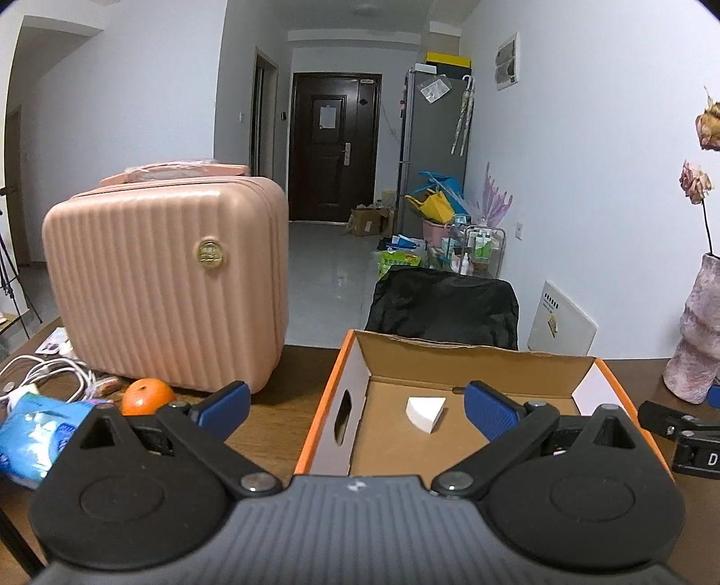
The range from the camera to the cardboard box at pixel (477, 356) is 38 cm.
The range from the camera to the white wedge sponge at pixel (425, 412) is 34 cm.
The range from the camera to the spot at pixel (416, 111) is 242 cm.
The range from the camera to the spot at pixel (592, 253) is 99 cm.
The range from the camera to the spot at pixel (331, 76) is 374 cm.
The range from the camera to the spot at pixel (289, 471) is 28 cm.
